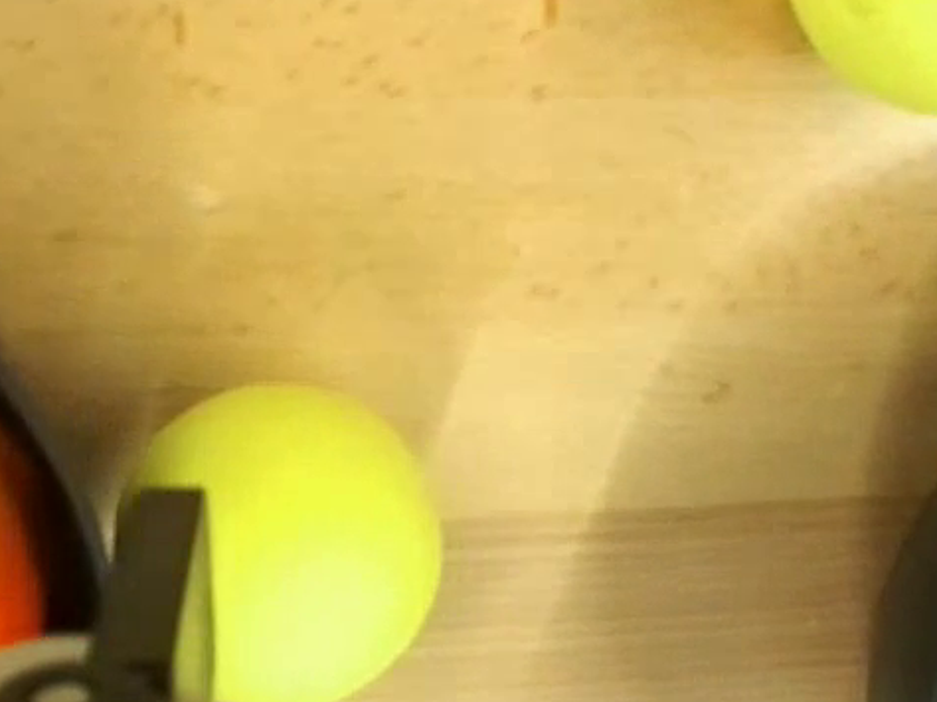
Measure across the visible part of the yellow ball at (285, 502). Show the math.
Actual size ≈ 5.7 cm
Endpoints: (241, 388), (359, 688)
Apparent size = √((359 - 241)² + (688 - 388)²) = 322 px
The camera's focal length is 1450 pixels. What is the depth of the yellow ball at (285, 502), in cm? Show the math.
Depth = focal length · actual size / apparent size = 1450 · 5.7 / 322 = 25.7 cm
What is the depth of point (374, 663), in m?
0.255
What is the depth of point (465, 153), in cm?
27.0
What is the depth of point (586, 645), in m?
0.322
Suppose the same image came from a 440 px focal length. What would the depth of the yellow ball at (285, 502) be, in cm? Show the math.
Depth = focal length · actual size / apparent size = 440 · 5.7 / 322 = 7.8 cm
